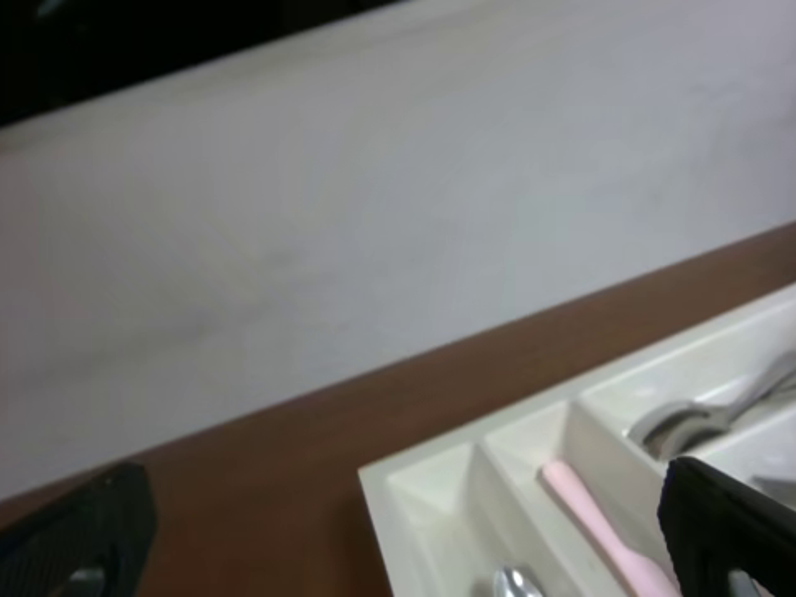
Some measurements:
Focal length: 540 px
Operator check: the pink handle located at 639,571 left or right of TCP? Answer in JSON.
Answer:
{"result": "right"}
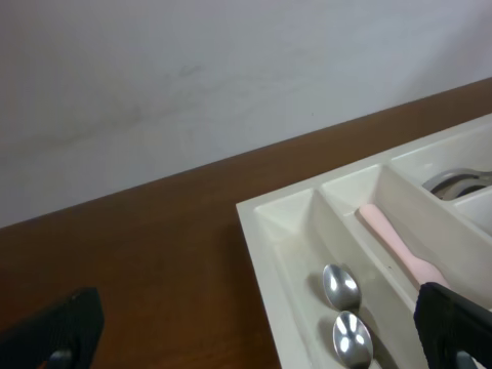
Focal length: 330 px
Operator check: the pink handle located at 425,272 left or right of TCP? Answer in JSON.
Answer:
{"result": "right"}
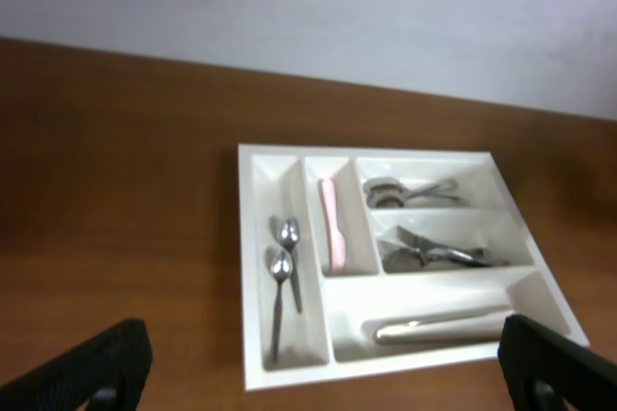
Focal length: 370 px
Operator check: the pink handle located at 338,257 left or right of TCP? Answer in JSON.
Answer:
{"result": "right"}
